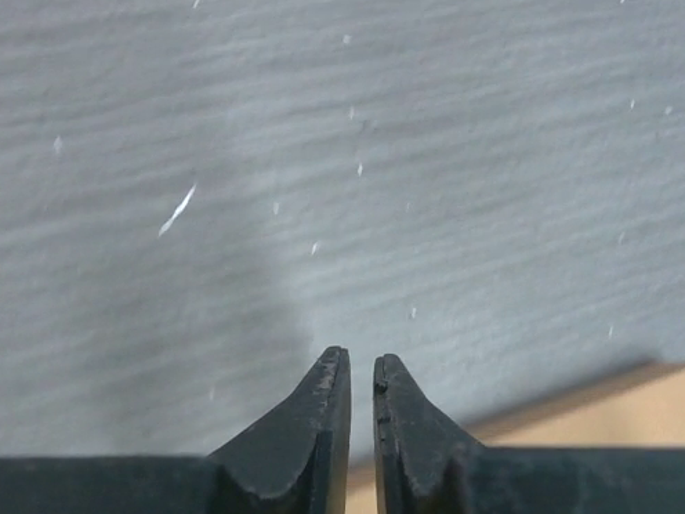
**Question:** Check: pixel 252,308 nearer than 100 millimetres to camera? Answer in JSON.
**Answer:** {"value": false}

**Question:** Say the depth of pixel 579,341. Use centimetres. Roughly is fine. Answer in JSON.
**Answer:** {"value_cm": 29}

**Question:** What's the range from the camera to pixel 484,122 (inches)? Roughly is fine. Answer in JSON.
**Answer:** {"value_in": 12}

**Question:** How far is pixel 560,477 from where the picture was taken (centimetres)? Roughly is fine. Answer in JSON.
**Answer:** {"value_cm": 3}

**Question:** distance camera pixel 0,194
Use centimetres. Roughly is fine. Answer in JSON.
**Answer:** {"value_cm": 25}

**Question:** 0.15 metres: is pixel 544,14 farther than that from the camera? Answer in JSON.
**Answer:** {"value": true}

